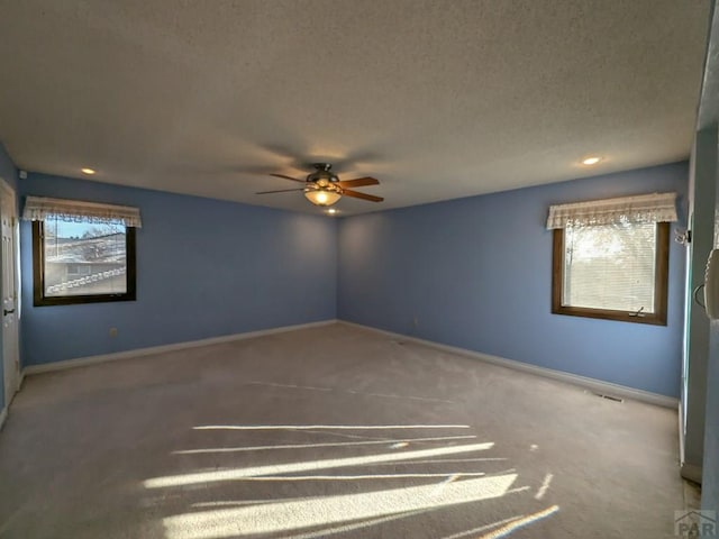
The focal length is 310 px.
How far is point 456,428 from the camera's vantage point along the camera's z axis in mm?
2520

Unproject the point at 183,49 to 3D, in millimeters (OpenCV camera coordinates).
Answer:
(-821, -1026, 1438)

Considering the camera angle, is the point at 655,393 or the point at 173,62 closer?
the point at 173,62

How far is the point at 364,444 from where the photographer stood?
7.48ft

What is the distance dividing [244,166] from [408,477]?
308 centimetres

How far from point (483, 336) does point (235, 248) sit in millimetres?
4114

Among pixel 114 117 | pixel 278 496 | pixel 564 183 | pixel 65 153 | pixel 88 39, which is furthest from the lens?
pixel 564 183

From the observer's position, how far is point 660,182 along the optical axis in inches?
117

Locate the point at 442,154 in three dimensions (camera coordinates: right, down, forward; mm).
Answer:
(749, -1045, 2795)

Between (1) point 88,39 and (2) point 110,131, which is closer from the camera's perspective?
(1) point 88,39

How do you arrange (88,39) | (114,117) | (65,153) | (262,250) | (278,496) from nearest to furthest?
(88,39) < (278,496) < (114,117) < (65,153) < (262,250)

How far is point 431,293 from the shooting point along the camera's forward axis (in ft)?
16.1

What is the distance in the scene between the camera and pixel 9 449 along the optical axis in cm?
215

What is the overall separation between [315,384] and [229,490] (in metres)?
1.59

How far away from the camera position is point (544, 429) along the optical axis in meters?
2.52

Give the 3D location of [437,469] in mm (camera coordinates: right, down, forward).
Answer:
(512, 1315, 2020)

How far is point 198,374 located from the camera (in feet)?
11.9

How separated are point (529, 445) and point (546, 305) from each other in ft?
6.36

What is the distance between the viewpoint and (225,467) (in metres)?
2.01

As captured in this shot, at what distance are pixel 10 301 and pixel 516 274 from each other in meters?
5.39

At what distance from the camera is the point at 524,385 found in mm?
3391

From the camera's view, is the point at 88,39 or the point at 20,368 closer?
the point at 88,39

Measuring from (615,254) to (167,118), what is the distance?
4294 millimetres
